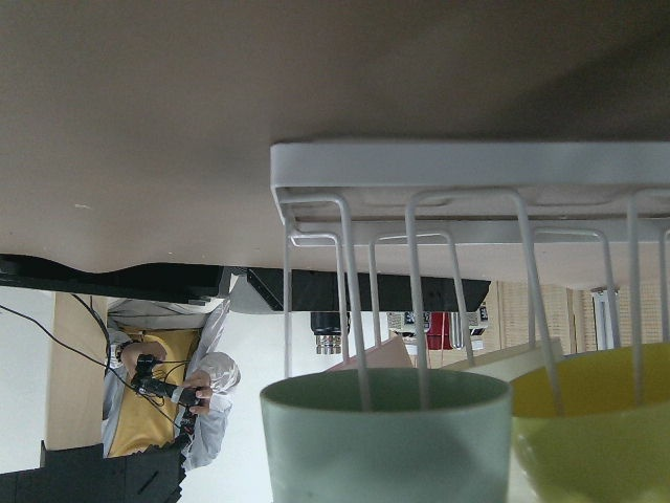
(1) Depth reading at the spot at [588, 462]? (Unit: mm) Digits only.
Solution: 131
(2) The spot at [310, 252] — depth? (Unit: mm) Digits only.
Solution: 405
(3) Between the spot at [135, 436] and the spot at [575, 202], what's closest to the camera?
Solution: spot at [575, 202]
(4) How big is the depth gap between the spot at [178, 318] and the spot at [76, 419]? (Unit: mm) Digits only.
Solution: 604
